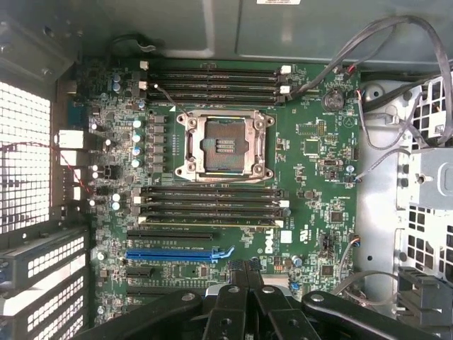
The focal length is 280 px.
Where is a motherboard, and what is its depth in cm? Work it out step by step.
Position in the image: (214, 170)
Edge pixels: (91, 191), (356, 191)
Size in pixels = 356 - 91 = 265 px
Physical size ≈ 27.8 cm
Distance = focal length * physical size / size in pixels = 280 * 27.8 / 265 = 29.4 cm
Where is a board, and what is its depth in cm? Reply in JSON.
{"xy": [312, 150], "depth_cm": 29.9}
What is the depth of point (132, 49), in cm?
28.3
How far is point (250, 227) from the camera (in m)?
0.30
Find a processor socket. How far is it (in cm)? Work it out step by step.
Position in the image: (225, 139)
Edge pixels: (184, 145), (264, 147)
Size in pixels = sqrt((264 - 184)^2 + (147 - 145)^2) = 80 px
Physical size ≈ 8.4 cm
Distance = focal length * physical size / size in pixels = 280 * 8.4 / 80 = 29.4 cm
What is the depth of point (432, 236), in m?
0.28
